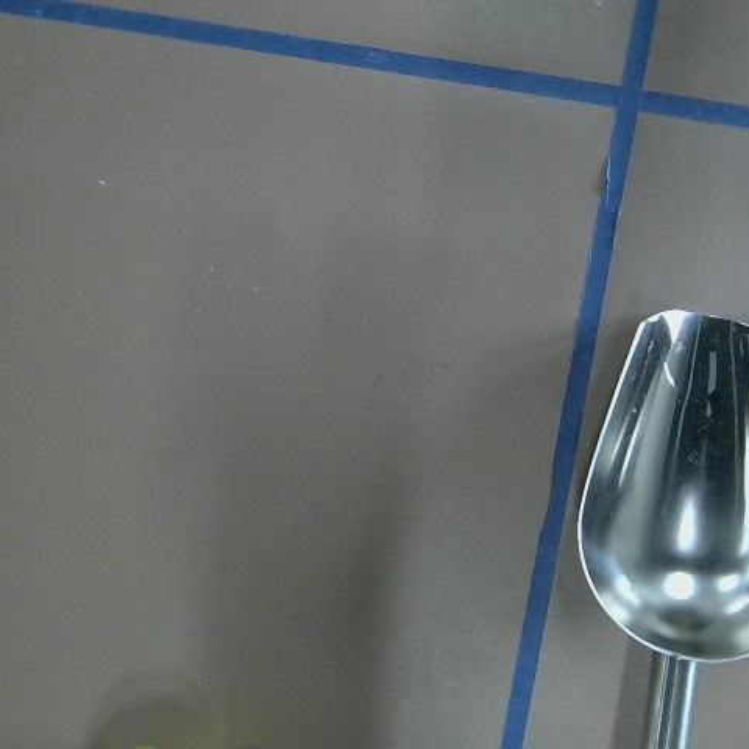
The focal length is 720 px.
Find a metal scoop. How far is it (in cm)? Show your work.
Pixel: (698, 537)
Edge pixels: (678, 312), (708, 660)
Span in the image = √((708 - 678)² + (660 - 312)²) = 349 px
Actual span ≈ 14.8 cm
Depth = focal length × actual span / span in the image = 720 × 14.8 / 349 = 30.5 cm
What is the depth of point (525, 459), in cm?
33.7
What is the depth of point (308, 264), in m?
0.341
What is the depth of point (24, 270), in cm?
34.7
